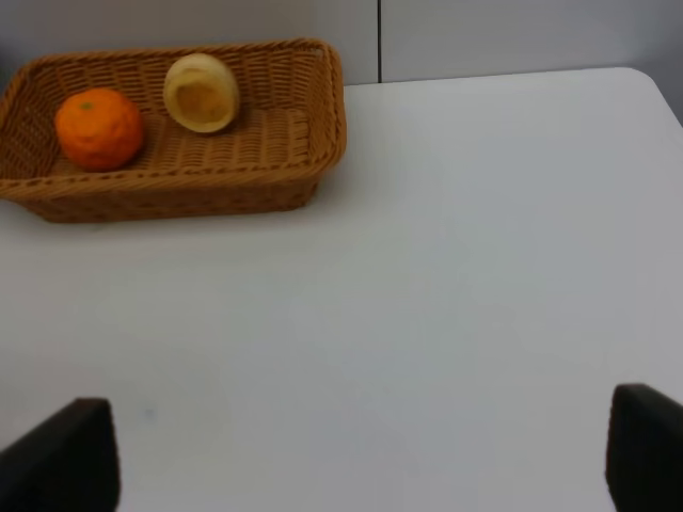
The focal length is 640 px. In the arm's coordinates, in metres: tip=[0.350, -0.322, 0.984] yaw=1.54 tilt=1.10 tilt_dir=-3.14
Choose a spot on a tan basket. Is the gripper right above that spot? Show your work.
Tan basket: pixel (160, 181)
Where the gripper would land: below the image
Gap right in the image: about -0.150 m
Gap up in the image: about 0.300 m
Image right, in the arm's axes = (cos(yaw), sin(yaw)) = (cos(1.54), sin(1.54)) = (0.031, 1.000)
Image up, in the arm's axes = (-sin(yaw), cos(yaw)) = (-1.000, 0.031)
Move = gap right * image right + gap up * image up = -0.150 * (0.031, 1.000) + 0.300 * (-1.000, 0.031) = (-0.305, -0.141) m
Target = tip + move = (0.350, -0.322) + (-0.305, -0.141) = (0.045, -0.463) m
Distance to move = sqrt((-0.305)^2 + (-0.141)^2) = 0.336 m
Lined up (within 0.02 m)? 0.336 >= 0.02, so no
